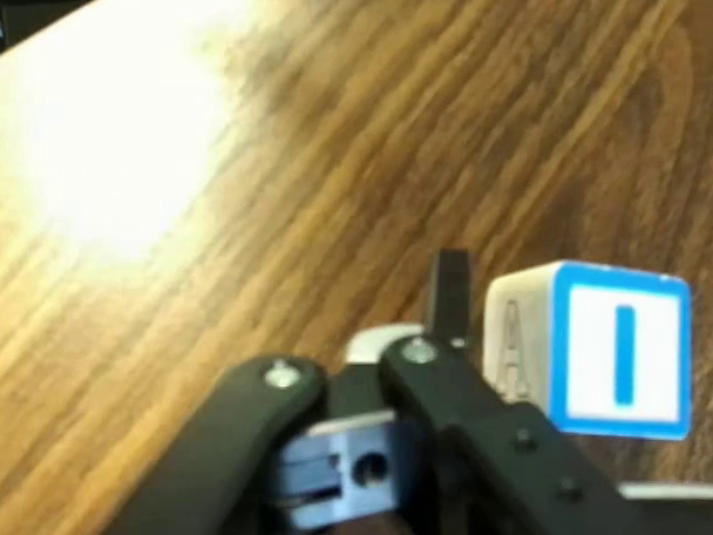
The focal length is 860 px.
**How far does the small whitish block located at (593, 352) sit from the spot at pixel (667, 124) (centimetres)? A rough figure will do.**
7

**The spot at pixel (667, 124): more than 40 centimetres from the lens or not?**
no

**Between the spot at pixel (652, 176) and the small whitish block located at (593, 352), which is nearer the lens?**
small whitish block located at (593, 352)

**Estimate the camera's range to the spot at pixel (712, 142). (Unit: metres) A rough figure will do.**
0.20

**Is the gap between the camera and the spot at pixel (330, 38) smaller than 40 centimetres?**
yes

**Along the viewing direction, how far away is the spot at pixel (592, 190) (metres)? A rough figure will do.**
0.19

